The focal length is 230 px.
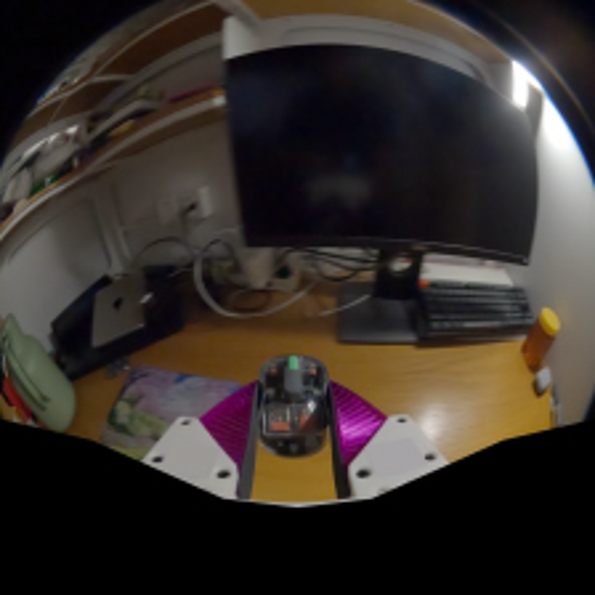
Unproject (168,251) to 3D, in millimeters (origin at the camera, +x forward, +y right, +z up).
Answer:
(700, -443, 157)

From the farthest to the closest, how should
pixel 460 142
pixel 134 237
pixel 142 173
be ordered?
1. pixel 134 237
2. pixel 142 173
3. pixel 460 142

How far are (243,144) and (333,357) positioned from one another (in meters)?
0.376

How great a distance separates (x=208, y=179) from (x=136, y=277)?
34.7cm

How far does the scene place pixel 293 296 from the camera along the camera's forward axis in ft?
1.813

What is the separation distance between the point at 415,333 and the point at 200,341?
17.15 inches

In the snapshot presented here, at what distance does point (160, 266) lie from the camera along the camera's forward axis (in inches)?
26.84

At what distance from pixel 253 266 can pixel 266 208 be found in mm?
200

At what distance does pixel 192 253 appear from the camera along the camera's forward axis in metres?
0.682

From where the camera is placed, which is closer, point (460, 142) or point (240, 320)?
point (460, 142)

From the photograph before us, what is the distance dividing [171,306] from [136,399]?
9.81 inches

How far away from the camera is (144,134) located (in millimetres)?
255

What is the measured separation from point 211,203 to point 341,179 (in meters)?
0.440

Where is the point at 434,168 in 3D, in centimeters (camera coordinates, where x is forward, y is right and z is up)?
(24.9, 19.4, 18.2)

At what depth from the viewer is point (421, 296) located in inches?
16.62

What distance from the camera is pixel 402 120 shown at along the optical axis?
0.219m

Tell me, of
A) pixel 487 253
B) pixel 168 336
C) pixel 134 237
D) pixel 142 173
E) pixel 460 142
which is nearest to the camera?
pixel 460 142

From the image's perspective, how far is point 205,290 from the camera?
0.583 metres

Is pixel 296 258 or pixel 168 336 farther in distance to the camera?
pixel 296 258

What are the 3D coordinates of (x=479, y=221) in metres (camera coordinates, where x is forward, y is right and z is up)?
(0.273, 0.294, 0.121)

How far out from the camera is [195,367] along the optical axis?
39.6 cm

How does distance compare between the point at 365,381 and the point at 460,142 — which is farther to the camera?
the point at 365,381

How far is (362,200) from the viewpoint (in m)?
0.297
